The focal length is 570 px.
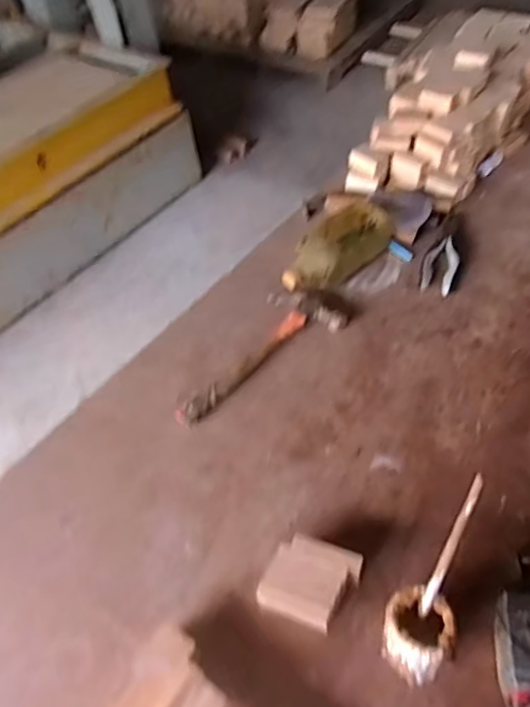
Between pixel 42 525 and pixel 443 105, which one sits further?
pixel 443 105

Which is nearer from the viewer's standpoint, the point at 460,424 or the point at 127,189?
the point at 460,424

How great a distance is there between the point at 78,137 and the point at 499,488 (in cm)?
175.7

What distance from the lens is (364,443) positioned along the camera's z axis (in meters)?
0.780

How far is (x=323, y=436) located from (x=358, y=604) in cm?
22.1

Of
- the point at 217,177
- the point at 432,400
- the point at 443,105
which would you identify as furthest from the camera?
the point at 217,177

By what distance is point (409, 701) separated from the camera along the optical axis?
1.913ft

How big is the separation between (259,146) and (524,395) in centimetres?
199.3

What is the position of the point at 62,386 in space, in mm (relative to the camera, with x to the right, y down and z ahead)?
(-647, 105, 1827)

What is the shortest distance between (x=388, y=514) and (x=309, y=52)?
2.494 meters

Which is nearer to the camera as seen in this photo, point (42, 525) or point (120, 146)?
point (42, 525)

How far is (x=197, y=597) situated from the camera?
2.188ft

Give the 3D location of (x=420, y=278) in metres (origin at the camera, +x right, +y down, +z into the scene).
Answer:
(0.258, -0.125, 0.950)

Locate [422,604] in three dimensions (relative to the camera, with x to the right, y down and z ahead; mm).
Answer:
(154, 244, 556)

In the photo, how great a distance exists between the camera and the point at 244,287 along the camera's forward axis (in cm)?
100.2

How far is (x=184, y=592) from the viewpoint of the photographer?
0.671 meters

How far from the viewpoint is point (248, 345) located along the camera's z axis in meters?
0.912

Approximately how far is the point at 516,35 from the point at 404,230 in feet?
1.893

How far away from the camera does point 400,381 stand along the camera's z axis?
0.835 m

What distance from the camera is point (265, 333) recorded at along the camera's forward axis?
929mm

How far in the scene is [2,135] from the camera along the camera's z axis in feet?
6.129

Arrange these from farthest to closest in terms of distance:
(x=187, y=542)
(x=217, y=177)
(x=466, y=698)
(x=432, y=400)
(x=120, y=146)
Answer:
(x=217, y=177), (x=120, y=146), (x=432, y=400), (x=187, y=542), (x=466, y=698)

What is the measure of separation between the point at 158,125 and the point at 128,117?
0.426 feet
